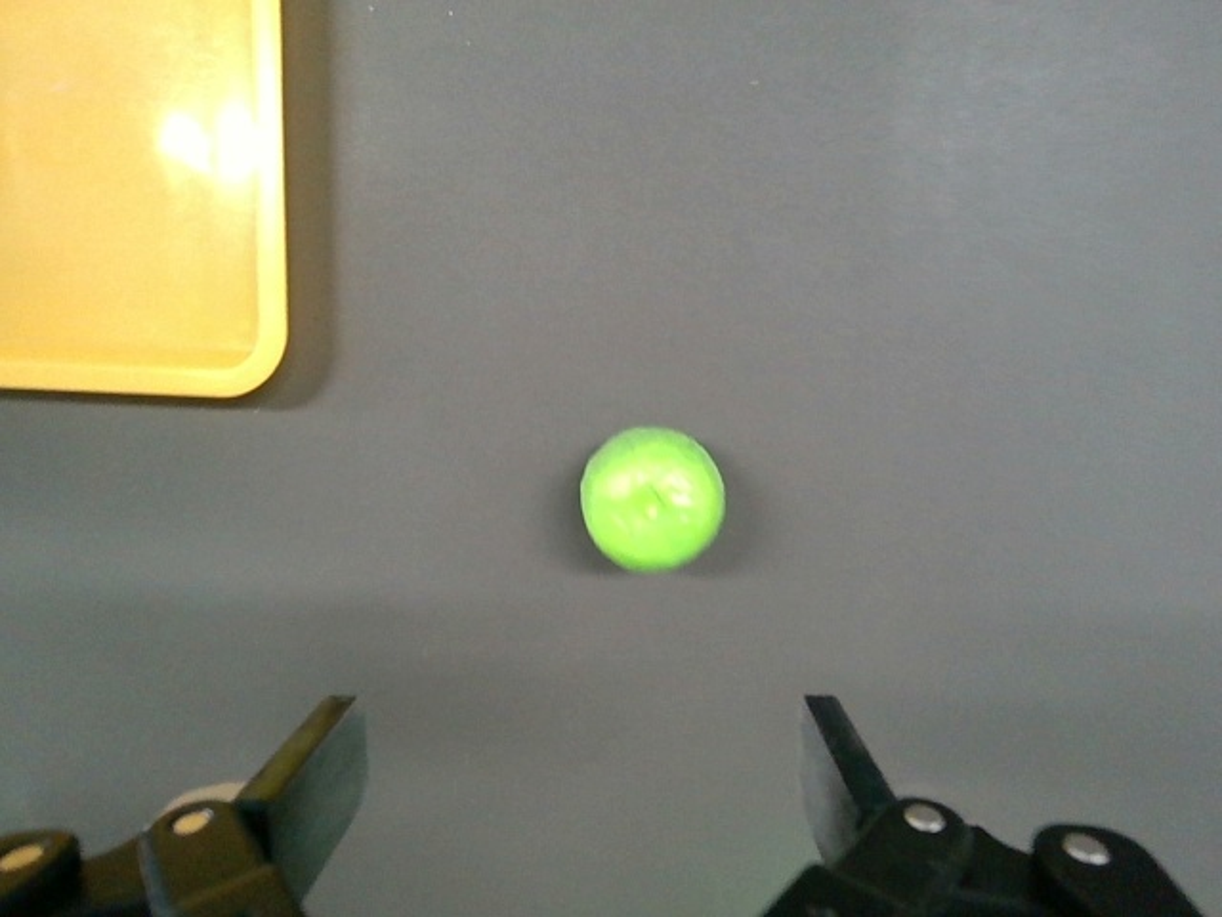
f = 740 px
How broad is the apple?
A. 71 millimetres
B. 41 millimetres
A
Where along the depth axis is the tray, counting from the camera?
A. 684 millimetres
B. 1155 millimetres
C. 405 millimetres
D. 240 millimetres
C
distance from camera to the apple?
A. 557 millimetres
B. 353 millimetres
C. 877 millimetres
B
